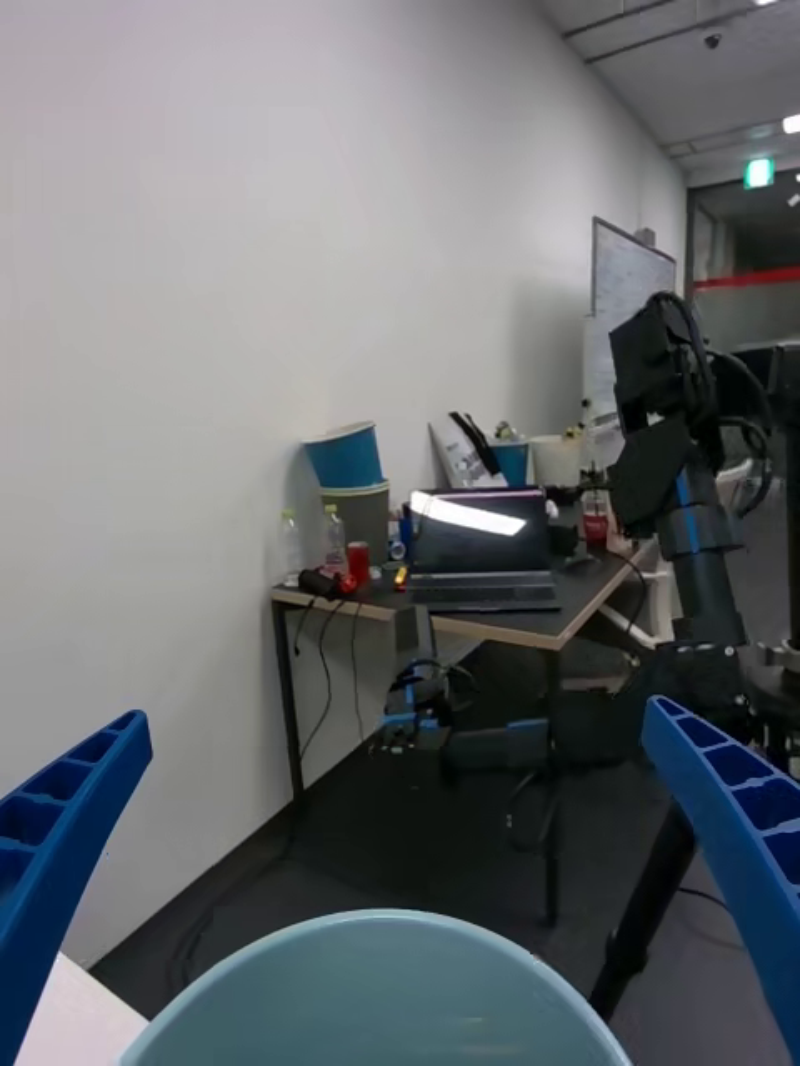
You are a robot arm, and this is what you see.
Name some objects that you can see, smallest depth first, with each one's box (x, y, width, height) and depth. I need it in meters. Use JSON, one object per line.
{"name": "blue bucket", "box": [122, 911, 508, 155], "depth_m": 0.246}
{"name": "red can", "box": [347, 541, 23, 45], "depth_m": 1.683}
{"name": "laptop", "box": [407, 488, 153, 125], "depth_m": 1.688}
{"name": "blue bucket", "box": [303, 421, 82, 69], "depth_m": 1.745}
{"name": "clear plastic bottle", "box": [323, 505, 24, 71], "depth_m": 1.745}
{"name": "clear plastic bottle", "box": [282, 508, 21, 80], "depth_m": 1.757}
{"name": "gray bucket", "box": [320, 481, 70, 84], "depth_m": 1.781}
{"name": "white bucket", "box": [530, 435, 53, 53], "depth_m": 2.553}
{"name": "blue bucket", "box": [492, 440, 36, 48], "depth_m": 2.573}
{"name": "whiteboard", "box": [583, 218, 94, 205], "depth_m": 3.226}
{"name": "green exit sign", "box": [743, 158, 32, 32], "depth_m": 5.107}

